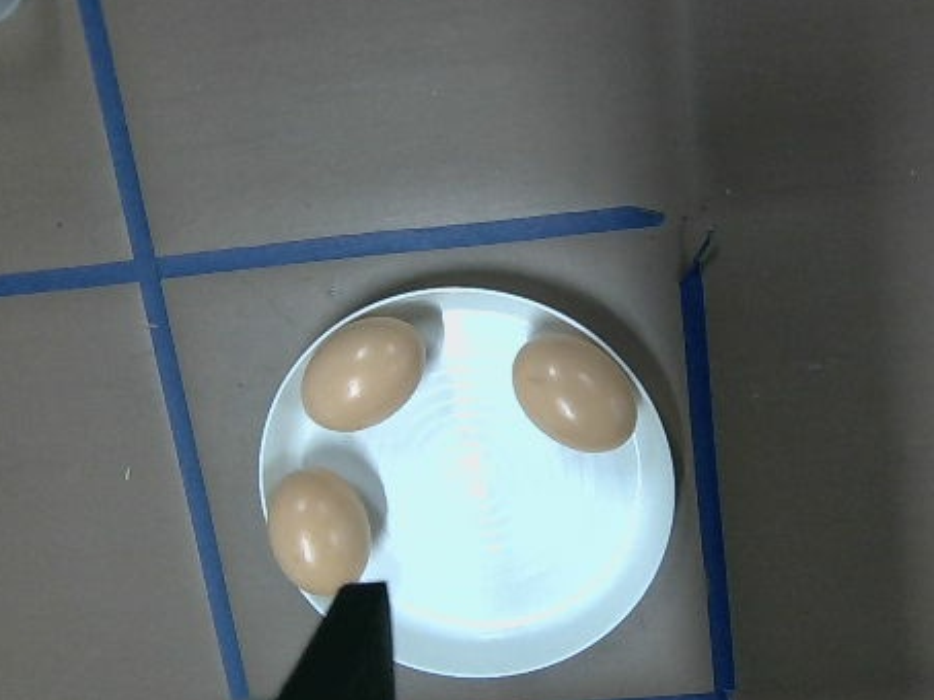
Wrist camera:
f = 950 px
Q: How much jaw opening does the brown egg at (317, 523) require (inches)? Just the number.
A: 1.6
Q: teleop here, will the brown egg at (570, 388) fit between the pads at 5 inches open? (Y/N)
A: Y
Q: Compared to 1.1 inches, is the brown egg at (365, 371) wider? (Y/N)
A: Y
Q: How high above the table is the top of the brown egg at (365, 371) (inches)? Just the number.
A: 1.4
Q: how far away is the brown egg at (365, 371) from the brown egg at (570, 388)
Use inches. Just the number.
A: 3.3
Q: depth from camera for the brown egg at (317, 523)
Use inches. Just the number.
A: 15.9
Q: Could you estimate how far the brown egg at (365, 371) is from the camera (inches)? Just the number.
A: 15.2
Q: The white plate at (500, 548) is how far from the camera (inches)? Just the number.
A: 17.1
